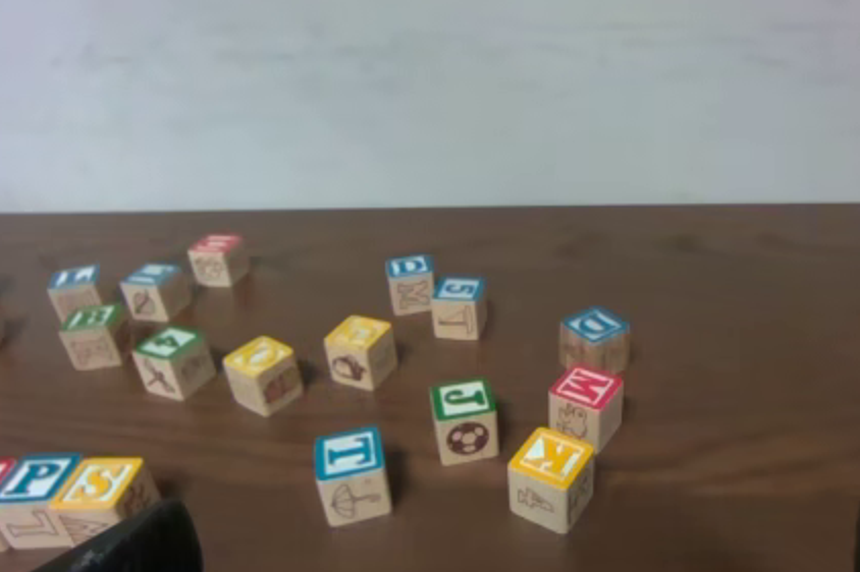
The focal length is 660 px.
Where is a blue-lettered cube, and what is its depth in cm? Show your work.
Pixel: (349, 469)
Opposite edges: (343, 434), (361, 520)
Apparent size = √((361 − 343)² + (520 − 434)²) = 88 px
Actual size ≈ 4.0 cm
Depth = focal length × actual size / apparent size = 660 × 4.0 / 88 = 30.0 cm
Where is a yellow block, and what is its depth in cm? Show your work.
Pixel: (553, 456)
Opposite edges: (523, 446), (582, 469)
Apparent size = √((582 − 523)² + (469 − 446)²) = 63 px
Actual size ≈ 2.9 cm
Depth = focal length × actual size / apparent size = 660 × 2.9 / 63 = 30.4 cm
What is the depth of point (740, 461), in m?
0.333
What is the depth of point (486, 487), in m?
0.325
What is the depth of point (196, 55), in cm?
56.9
